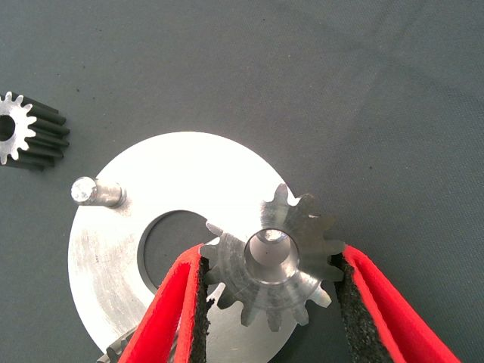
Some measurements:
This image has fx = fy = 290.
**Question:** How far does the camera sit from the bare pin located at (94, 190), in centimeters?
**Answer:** 14.0 cm

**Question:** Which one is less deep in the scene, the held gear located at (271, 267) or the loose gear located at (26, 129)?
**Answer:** the held gear

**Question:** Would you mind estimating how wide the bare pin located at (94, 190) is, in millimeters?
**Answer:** 12 mm

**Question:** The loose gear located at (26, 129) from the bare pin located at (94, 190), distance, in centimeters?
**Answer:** 6.1 cm

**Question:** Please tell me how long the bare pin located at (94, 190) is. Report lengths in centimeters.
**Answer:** 2.8 cm

